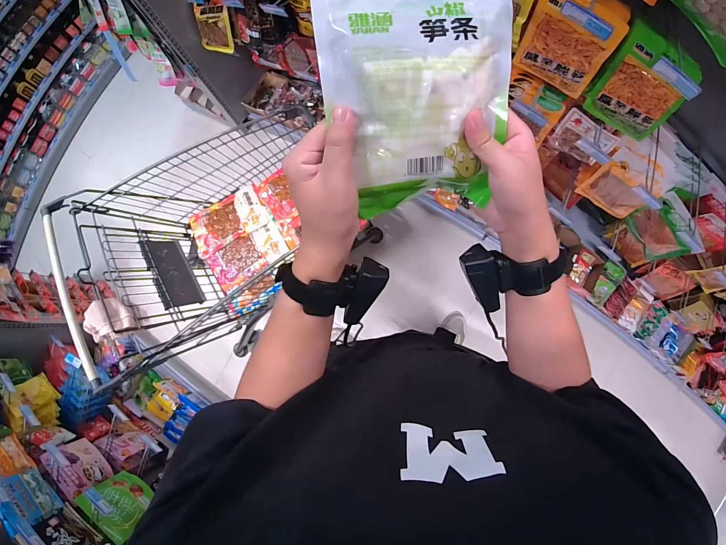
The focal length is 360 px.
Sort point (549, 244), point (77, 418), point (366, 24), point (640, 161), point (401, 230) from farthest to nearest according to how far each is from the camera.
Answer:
point (401, 230), point (77, 418), point (640, 161), point (549, 244), point (366, 24)

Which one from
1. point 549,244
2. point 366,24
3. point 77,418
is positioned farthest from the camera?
point 77,418

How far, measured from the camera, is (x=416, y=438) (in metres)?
0.275

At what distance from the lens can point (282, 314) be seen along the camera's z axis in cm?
33.3

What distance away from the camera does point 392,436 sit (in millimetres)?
271

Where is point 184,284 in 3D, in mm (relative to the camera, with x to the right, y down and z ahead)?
(-504, 29, 916)

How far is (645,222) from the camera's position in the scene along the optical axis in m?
0.753

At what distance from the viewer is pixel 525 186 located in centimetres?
26.6

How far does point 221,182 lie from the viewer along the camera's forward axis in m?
1.034

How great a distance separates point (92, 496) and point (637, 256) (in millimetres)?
1935

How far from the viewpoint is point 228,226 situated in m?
1.073

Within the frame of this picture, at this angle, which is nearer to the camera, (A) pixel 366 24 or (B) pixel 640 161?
(A) pixel 366 24

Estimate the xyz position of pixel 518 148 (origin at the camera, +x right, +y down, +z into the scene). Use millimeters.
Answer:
(132, -107, 270)

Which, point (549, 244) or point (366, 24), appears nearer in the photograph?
point (366, 24)

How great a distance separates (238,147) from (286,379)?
30.32 inches

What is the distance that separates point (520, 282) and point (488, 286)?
3.3cm

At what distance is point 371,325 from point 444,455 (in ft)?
3.843

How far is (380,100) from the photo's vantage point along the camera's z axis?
9.62 inches

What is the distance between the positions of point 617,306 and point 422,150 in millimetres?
1353

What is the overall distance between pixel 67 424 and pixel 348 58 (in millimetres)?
1484

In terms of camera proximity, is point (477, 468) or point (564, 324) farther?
point (564, 324)

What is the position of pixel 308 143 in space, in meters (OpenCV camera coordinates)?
(-0.042, -0.101, 0.265)

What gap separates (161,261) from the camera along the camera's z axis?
0.879 metres
